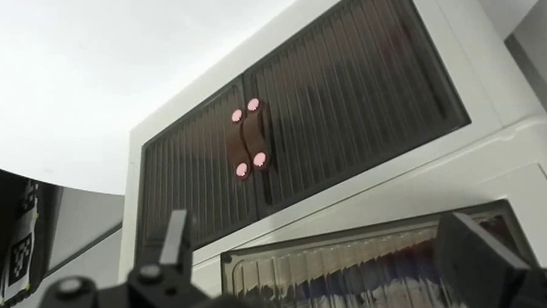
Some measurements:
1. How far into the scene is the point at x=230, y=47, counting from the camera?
The camera sees the point at x=230, y=47 at a depth of 577 millimetres.
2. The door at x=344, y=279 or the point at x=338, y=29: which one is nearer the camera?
Between the door at x=344, y=279 and the point at x=338, y=29, the one closer to the camera is the door at x=344, y=279.
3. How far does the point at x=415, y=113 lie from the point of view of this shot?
The distance between the lens and the point at x=415, y=113 is 364 millimetres.
